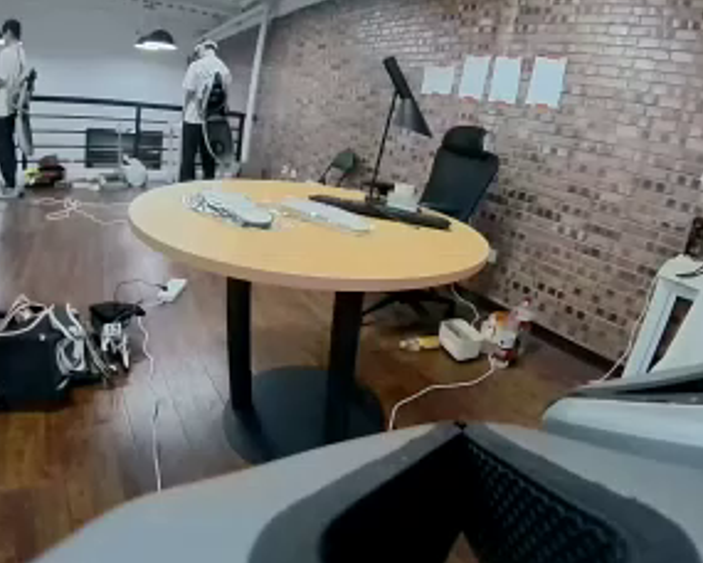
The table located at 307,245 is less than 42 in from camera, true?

Yes.

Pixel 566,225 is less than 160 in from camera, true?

Yes.

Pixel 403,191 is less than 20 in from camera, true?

No.

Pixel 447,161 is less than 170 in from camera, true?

Yes.

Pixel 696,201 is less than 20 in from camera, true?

No.

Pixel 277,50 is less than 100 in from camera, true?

No.

